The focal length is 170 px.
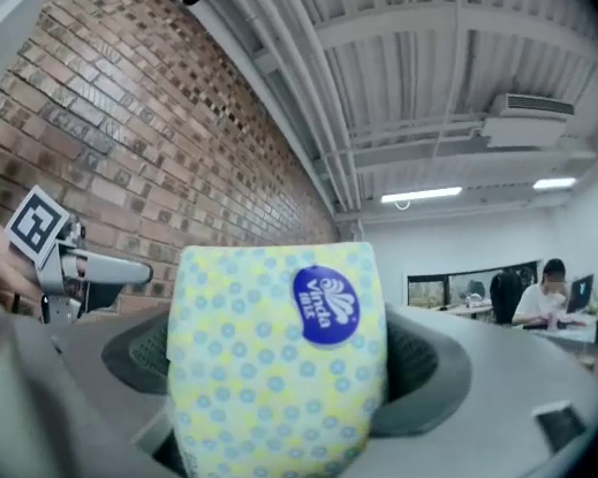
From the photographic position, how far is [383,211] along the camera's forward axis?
10.282ft

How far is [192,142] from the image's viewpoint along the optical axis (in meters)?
0.58

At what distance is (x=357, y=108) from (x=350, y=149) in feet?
1.64

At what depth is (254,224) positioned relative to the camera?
0.99 meters

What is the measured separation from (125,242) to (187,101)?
631 millimetres

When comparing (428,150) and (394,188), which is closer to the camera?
(428,150)

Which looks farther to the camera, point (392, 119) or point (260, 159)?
point (392, 119)

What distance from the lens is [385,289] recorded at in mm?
3255

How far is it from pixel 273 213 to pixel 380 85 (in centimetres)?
172.2

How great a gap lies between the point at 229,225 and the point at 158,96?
0.65 m

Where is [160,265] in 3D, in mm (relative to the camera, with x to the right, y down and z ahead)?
(-460, 101, 478)

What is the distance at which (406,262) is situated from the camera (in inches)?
125.32

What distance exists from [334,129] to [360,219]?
1.94 m

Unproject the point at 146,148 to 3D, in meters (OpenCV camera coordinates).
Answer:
(-0.503, -0.299, 0.400)

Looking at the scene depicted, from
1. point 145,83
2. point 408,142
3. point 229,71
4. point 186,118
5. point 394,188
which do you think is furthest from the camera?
point 394,188

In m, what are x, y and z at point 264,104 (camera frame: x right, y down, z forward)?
(-0.242, -1.049, 1.104)

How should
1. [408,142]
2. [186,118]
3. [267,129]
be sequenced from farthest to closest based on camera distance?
[408,142], [267,129], [186,118]

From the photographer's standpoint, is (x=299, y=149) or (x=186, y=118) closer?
(x=186, y=118)

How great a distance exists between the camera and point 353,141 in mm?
1894

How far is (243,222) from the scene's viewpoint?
2.957 ft

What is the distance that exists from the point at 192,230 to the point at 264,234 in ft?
1.74

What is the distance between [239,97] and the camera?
0.83 metres

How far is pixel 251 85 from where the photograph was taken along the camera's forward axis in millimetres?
944
